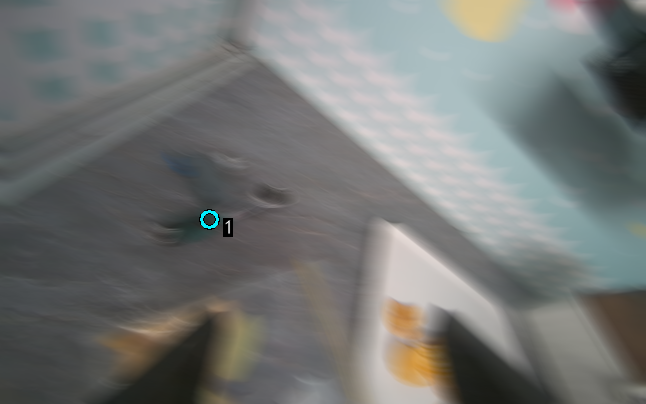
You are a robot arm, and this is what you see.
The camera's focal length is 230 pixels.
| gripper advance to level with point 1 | 14.1 centimetres. |
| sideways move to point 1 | 12.3 centimetres left. |
